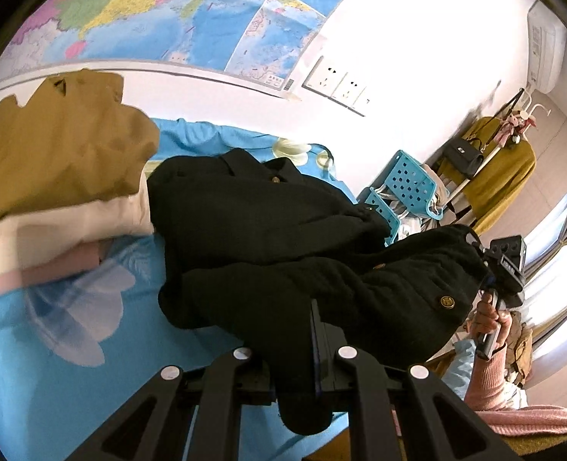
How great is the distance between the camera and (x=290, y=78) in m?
0.41

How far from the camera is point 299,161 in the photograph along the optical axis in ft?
2.03

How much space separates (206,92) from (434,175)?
102.8 centimetres

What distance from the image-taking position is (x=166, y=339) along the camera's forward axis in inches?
7.56

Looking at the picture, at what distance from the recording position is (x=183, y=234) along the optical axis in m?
0.25

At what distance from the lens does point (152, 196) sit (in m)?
0.28

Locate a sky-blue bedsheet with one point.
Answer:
(55, 368)

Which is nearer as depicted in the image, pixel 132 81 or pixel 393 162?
pixel 132 81

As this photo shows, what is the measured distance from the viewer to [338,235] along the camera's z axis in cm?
36.1

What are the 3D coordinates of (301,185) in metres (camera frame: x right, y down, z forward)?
(0.029, -0.073, 0.373)

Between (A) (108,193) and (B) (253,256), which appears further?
(B) (253,256)

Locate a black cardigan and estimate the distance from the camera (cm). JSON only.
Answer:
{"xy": [277, 231], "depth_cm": 31.0}

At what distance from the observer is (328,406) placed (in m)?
0.06

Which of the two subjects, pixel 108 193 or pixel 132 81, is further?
pixel 132 81

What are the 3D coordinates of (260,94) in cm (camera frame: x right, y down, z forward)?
(-5.0, -28.4, 42.9)

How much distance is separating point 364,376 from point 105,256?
0.880ft

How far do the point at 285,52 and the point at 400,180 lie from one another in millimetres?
731

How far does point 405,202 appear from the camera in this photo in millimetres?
876

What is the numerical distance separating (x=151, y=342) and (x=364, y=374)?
0.21 meters
